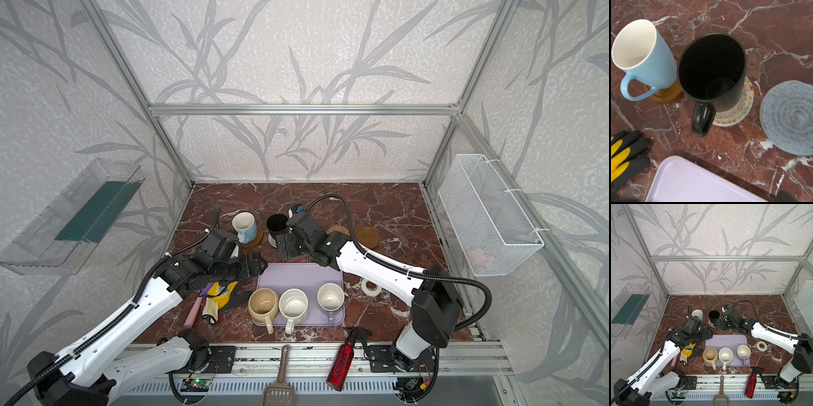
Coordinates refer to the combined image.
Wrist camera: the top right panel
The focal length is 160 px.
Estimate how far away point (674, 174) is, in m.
0.281
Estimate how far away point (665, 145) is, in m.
0.306
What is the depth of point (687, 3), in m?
0.390
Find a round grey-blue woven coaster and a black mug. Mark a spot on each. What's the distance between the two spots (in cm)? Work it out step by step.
Round grey-blue woven coaster: at (800, 118), depth ≈ 24.0 cm
Black mug: at (713, 72), depth ≈ 27.2 cm
Offset across the image ≈ 14.7 cm
Depth offset = 27.2 - 24.0 = 3.2 cm
Distance = sqrt(offset across the image^2 + depth offset^2) = sqrt(14.7^2 + 3.2^2) = 15.0 cm
